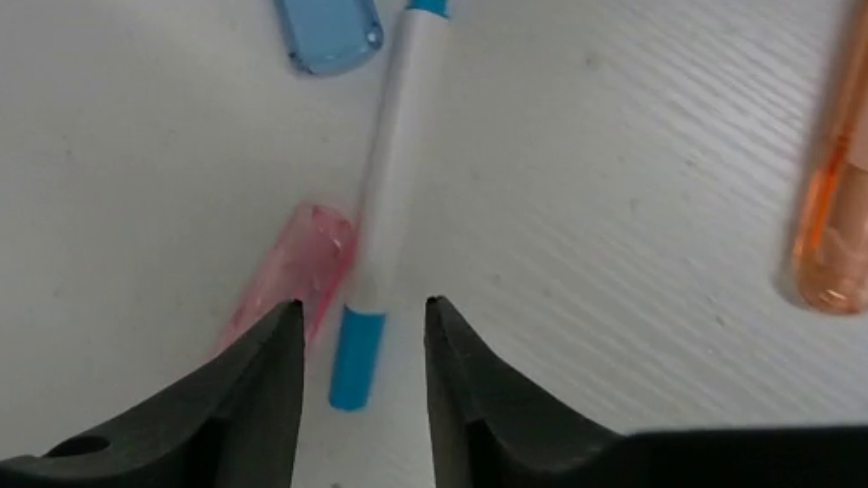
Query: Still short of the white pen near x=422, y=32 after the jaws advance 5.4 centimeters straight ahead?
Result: yes
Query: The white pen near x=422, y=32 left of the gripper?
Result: no
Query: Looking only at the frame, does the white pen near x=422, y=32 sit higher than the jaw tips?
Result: yes
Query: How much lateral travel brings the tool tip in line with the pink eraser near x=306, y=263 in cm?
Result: left 1.9 centimeters
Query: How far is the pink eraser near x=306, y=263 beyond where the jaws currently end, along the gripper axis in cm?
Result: 3.9 centimeters
